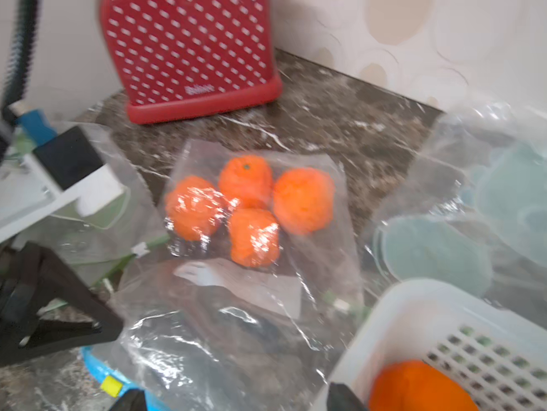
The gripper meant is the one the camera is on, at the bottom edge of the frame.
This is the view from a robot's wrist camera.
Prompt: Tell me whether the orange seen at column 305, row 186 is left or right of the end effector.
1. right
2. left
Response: 1.

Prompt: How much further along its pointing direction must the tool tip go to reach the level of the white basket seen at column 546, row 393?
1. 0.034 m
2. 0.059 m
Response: 2.

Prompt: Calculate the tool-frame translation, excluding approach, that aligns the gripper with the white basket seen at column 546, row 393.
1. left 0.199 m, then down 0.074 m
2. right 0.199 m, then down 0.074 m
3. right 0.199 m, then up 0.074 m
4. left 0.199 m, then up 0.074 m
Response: 2.

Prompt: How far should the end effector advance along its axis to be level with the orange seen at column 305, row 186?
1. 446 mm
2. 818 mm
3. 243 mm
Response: 3.

